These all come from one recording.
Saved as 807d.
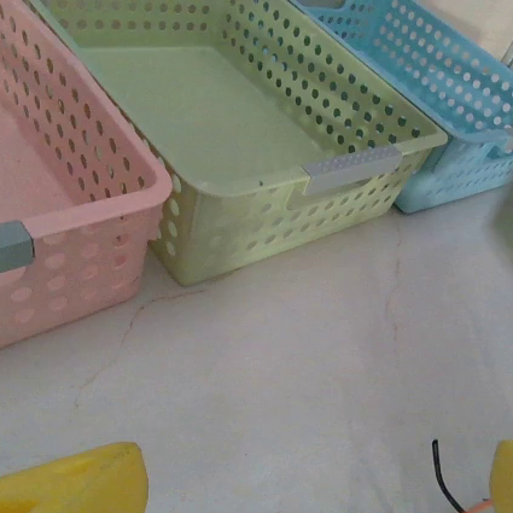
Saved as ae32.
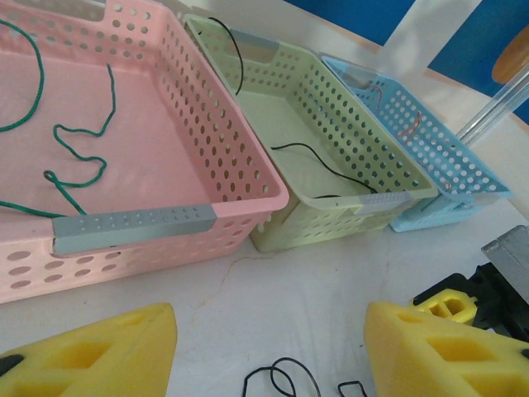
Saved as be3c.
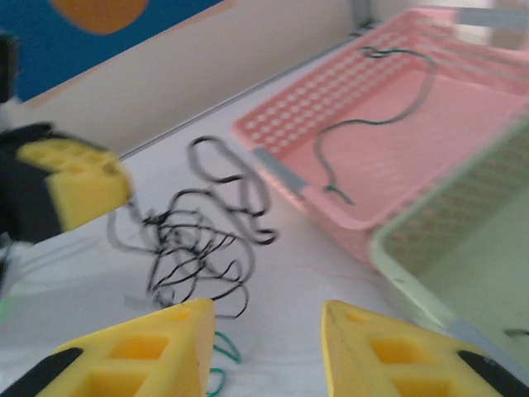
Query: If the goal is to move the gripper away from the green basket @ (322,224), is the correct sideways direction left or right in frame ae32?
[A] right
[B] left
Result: B
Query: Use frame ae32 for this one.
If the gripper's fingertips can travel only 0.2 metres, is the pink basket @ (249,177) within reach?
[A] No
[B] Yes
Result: B
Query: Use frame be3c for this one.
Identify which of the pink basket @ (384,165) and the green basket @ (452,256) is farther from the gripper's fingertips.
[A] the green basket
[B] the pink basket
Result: B
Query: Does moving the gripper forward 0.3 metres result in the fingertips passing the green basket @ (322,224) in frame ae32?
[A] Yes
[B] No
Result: A
